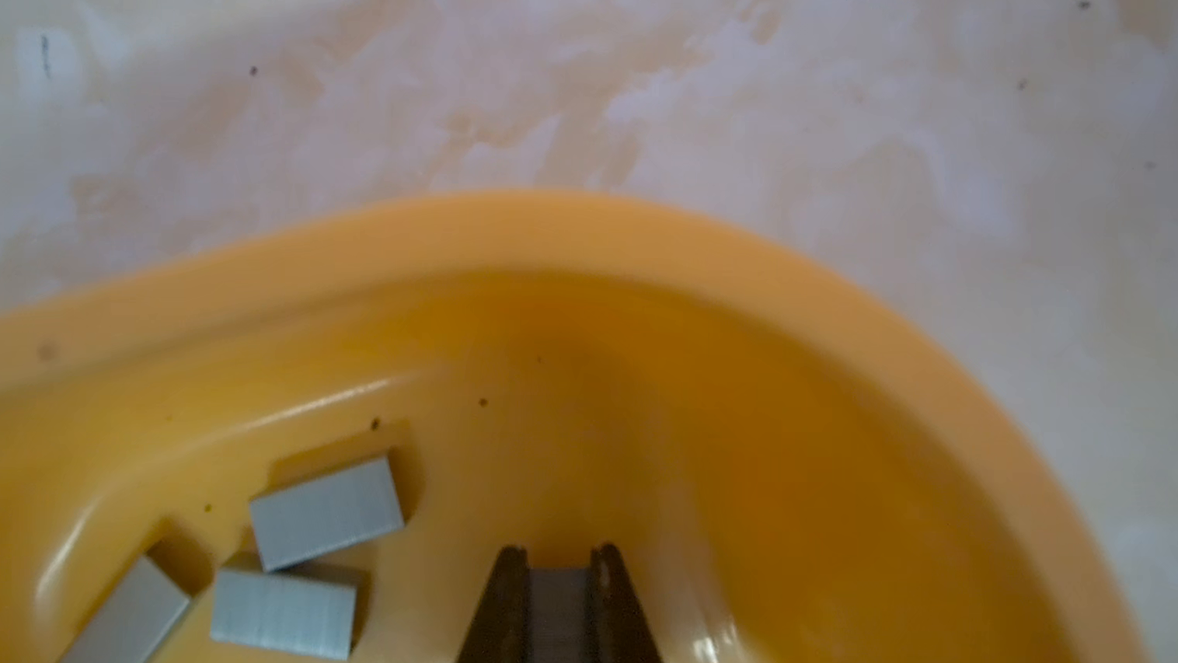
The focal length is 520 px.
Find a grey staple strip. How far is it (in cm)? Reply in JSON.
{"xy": [333, 511], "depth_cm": 9.7}
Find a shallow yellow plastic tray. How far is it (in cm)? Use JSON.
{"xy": [602, 368], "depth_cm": 10.2}
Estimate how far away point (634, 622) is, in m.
0.072
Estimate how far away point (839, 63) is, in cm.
10.6
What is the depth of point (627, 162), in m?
0.105
